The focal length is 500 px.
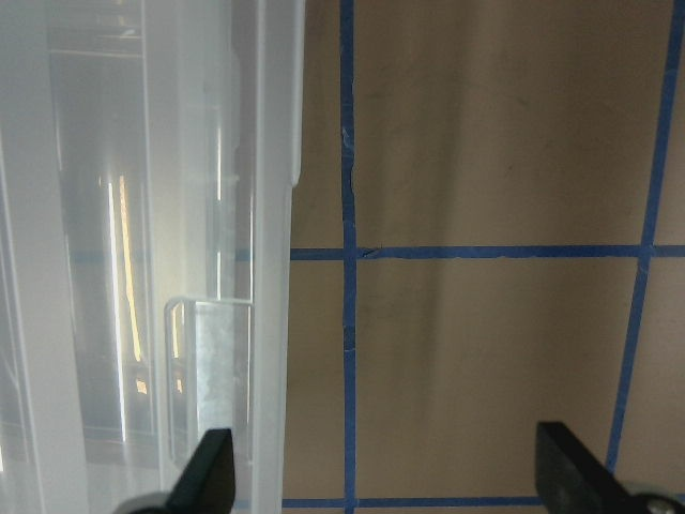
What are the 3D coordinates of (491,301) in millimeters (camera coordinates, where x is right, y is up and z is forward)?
(117, -35, 396)

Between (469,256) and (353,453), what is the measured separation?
0.20 meters

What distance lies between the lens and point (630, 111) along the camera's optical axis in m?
0.35

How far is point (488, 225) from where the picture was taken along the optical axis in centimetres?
37.9

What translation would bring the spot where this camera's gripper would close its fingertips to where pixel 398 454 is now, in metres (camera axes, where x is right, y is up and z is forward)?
(0.036, -0.116, 0.277)

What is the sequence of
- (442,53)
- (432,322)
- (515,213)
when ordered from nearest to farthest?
(442,53), (515,213), (432,322)

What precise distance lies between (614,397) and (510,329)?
115 millimetres

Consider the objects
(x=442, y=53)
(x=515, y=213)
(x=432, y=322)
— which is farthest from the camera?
(x=432, y=322)

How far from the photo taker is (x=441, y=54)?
34.4 cm

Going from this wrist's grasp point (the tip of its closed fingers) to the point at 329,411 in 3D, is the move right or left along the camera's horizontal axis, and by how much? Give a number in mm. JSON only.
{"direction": "left", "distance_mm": 25}

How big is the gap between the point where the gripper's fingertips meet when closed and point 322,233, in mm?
234

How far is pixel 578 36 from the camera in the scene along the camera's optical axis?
1.118ft

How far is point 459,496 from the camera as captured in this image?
17.75 inches

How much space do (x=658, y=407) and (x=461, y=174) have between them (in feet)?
0.89

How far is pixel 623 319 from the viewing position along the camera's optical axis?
401mm

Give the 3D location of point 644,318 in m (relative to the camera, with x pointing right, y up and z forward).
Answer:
(0.242, -0.050, 0.401)

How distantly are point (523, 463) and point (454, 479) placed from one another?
6.3cm

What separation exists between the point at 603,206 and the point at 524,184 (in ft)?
0.21

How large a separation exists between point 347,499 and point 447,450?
103mm

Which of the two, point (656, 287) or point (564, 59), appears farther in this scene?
point (656, 287)

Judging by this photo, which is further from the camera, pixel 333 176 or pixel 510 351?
pixel 510 351

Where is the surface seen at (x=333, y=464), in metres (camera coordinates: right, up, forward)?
(-0.010, -0.183, 0.440)

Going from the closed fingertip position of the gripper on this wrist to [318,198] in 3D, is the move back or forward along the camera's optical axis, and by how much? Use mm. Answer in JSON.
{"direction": "forward", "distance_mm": 212}

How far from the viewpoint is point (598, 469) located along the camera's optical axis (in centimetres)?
11.6

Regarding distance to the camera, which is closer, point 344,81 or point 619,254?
point 344,81

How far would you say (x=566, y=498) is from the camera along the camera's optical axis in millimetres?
124

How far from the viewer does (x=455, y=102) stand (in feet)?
1.16
